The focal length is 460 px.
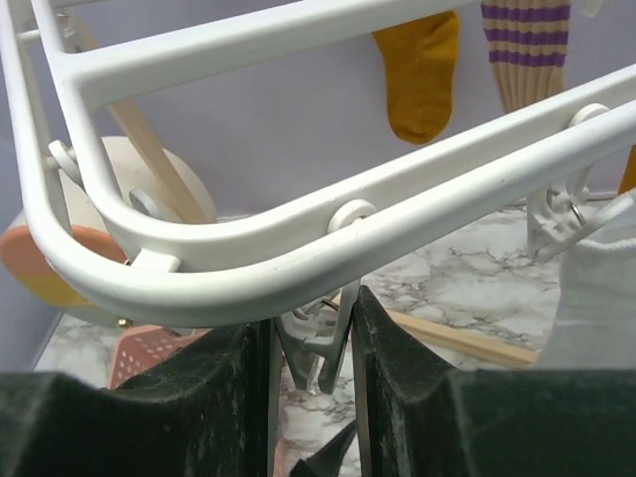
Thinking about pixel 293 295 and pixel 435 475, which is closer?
pixel 435 475

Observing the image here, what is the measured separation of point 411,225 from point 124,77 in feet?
0.358

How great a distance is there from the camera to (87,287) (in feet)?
0.268

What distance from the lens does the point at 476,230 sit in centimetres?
69.1

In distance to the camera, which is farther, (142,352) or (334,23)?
(142,352)

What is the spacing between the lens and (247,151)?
717 millimetres

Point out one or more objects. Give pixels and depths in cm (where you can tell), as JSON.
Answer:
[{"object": "small dangling clip", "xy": [320, 338], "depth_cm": 12.0}, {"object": "white sock", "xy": [631, 286]}]

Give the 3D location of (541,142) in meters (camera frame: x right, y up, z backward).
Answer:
(0.055, 0.024, -0.110)

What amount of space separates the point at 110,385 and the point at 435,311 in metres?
0.432

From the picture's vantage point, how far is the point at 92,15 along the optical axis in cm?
56.9

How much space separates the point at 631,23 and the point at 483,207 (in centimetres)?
55.8

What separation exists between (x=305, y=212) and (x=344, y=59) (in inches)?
21.10

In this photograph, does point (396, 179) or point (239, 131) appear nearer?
point (396, 179)

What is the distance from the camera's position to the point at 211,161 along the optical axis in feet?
2.431

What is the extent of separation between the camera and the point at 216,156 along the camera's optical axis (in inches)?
28.76

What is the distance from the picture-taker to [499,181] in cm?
10.1

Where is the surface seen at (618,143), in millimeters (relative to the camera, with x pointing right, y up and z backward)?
(79, 25, -115)

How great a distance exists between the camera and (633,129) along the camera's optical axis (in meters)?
0.116
